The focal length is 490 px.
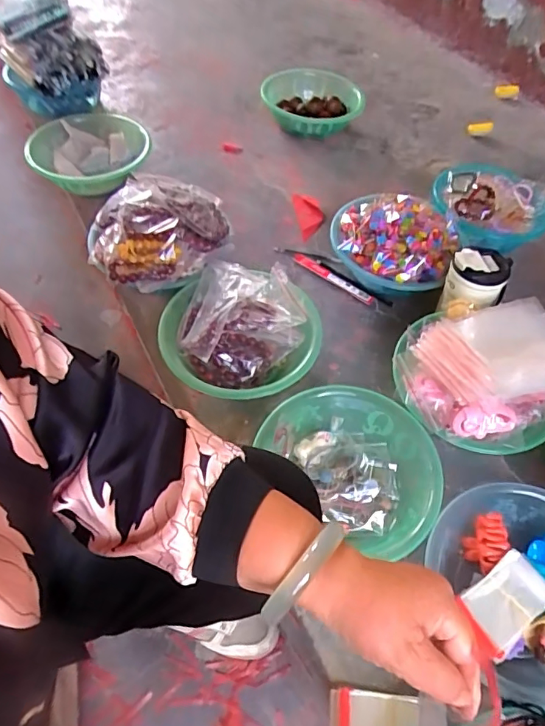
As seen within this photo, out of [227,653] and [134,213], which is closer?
[227,653]

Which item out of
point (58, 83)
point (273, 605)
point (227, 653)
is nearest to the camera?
point (273, 605)

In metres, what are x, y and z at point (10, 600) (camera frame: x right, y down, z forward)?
(-0.132, 0.121, 0.245)

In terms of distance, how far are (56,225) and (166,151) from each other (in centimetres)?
37.2

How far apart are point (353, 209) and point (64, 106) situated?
83.2 cm

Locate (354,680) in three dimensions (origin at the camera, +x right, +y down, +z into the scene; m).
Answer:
(0.092, 0.357, 0.529)

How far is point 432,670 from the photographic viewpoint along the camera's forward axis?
26.4cm

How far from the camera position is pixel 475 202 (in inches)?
36.15

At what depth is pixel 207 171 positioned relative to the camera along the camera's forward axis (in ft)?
3.816

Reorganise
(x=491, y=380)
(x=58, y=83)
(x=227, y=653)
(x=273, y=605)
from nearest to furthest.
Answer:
(x=273, y=605) → (x=491, y=380) → (x=227, y=653) → (x=58, y=83)

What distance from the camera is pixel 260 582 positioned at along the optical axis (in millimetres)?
299

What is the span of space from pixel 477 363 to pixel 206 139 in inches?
34.28

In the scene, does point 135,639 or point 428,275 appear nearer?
point 135,639

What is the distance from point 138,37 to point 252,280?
126.7 cm

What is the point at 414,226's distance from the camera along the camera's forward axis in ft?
2.758

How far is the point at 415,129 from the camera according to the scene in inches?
51.95

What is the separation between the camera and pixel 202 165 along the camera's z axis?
1.175 metres

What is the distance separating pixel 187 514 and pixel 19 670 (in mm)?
110

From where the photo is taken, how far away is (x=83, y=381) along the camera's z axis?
0.322m

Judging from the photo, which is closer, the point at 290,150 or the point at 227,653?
the point at 227,653

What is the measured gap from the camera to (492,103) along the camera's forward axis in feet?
4.472

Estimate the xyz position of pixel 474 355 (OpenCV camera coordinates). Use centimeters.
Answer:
(25.6, -0.9, 61.3)

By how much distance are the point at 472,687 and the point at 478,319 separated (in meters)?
0.522
